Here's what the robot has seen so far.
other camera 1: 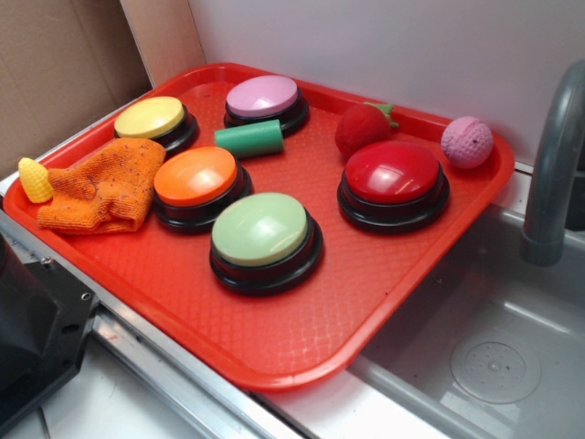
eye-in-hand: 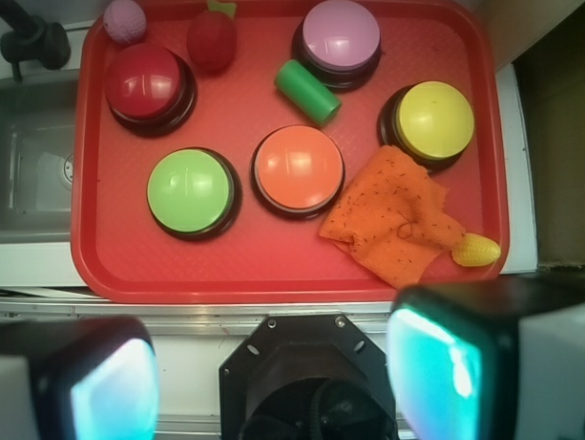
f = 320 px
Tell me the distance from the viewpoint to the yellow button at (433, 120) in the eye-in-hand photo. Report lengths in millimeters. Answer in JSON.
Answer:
{"value_mm": 278}
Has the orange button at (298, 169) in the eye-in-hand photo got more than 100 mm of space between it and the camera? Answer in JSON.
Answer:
{"value": true}
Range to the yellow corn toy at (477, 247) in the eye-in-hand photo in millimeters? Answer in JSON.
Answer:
{"value_mm": 286}
